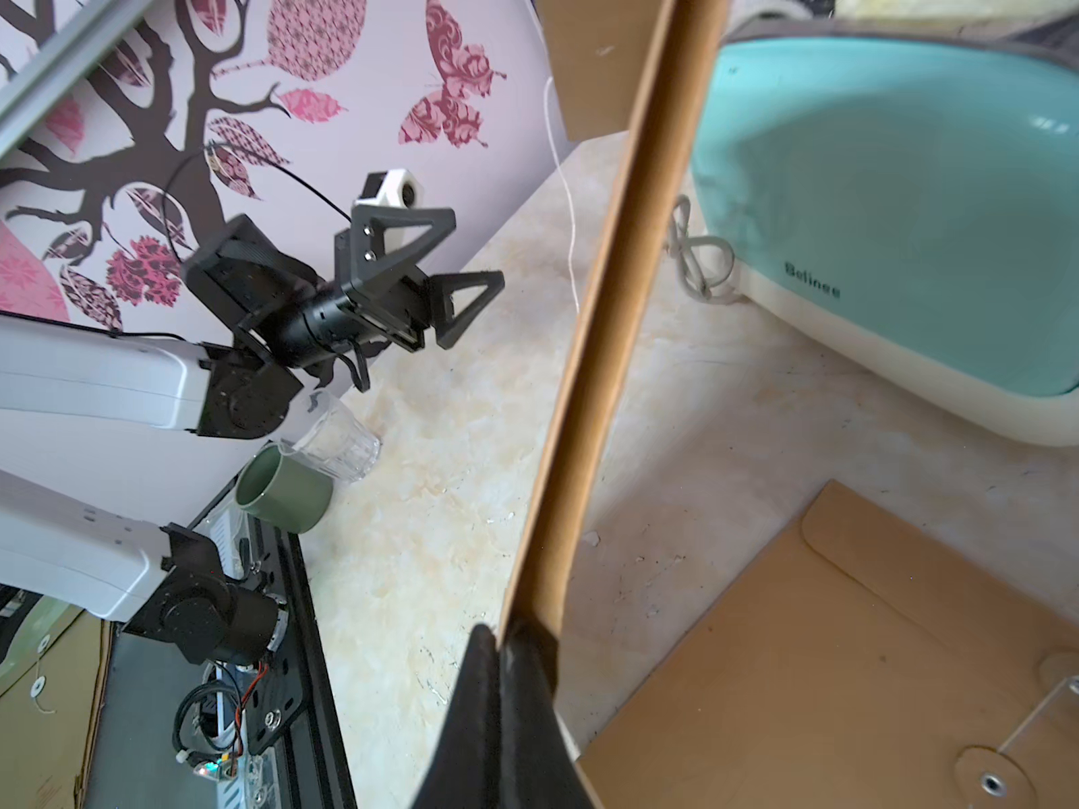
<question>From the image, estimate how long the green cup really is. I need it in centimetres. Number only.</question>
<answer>11.1</answer>
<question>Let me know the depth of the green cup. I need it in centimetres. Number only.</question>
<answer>51.9</answer>
